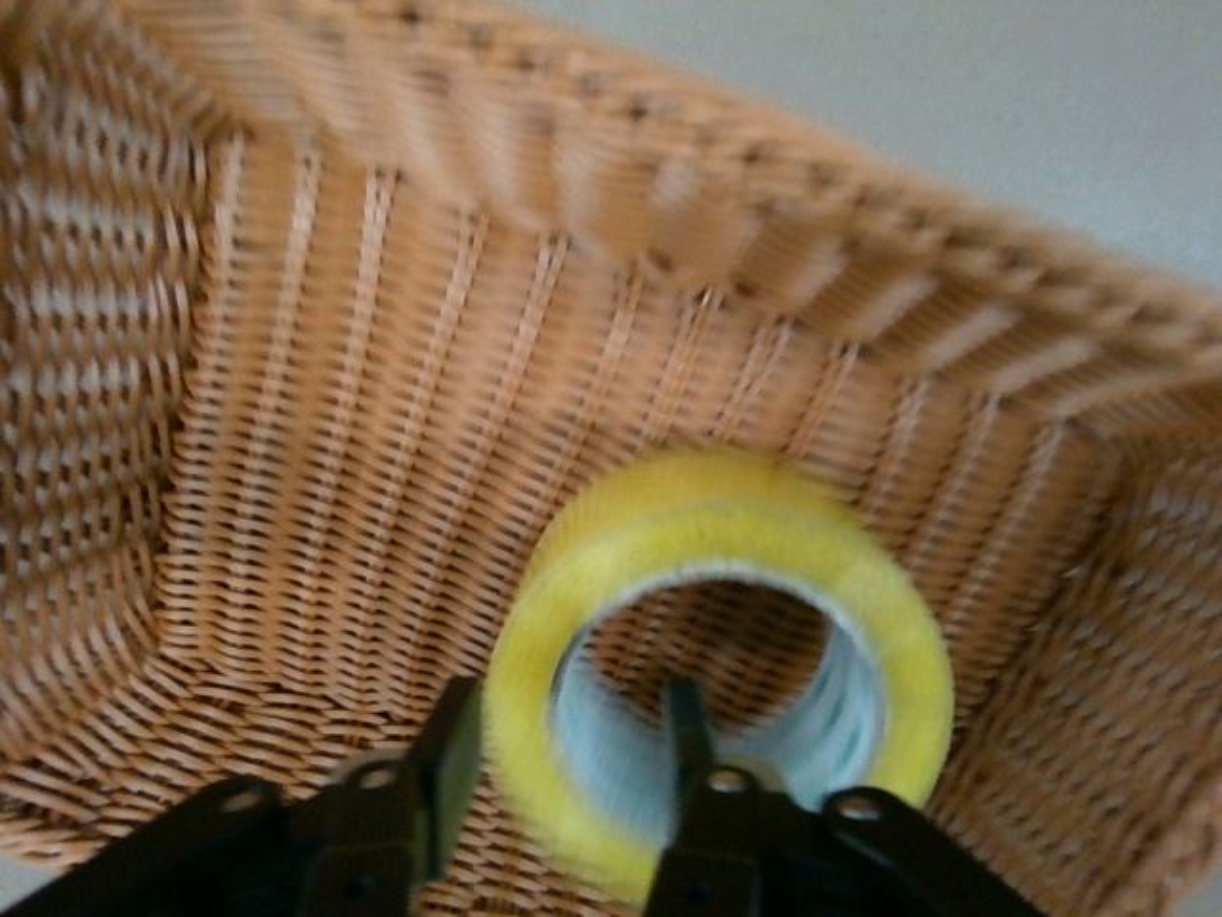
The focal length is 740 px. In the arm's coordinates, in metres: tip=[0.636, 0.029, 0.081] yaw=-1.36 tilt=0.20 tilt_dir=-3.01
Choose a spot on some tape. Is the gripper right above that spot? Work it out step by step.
Tape: at (676, 516)
Spot straight below the gripper: (588, 590)
Gap right in the picture: about 0.025 m
Gap up in the picture: about 0.048 m
Picture right, in the arm's axes = (cos(yaw), sin(yaw)) = (cos(-1.36), sin(-1.36)) = (0.209, -0.978)
Picture up, in the arm's axes = (-sin(yaw), cos(yaw)) = (0.978, 0.209)
Move = gap right * picture right + gap up * picture up = 0.025 * (0.209, -0.978) + 0.048 * (0.978, 0.209) = (0.052, -0.014) m
New position = tip + move = (0.636, 0.029) + (0.052, -0.014) = (0.688, 0.015) m
Length of the move = sqrt(0.052^2 + (-0.014)^2) = 0.054 m
Lined up (within 0.02 m)? 0.054 >= 0.02, so no
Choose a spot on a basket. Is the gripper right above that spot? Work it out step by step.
Basket: at (367, 276)
Spot straight below the gripper: (588, 590)
Gap right in the picture: about -0.059 m
Gap up in the picture: about 0.101 m
Picture right, in the arm's axes = (cos(yaw), sin(yaw)) = (cos(-1.36), sin(-1.36)) = (0.209, -0.978)
Picture up, in the arm's axes = (-sin(yaw), cos(yaw)) = (0.978, 0.209)
Move = gap right * picture right + gap up * picture up = -0.059 * (0.209, -0.978) + 0.101 * (0.978, 0.209) = (0.086, 0.079) m
New position = tip + move = (0.636, 0.029) + (0.086, 0.079) = (0.722, 0.108) m
Length of the move = sqrt(0.086^2 + 0.079^2) = 0.117 m
Lined up (within 0.02 m)? 0.117 >= 0.02, so no
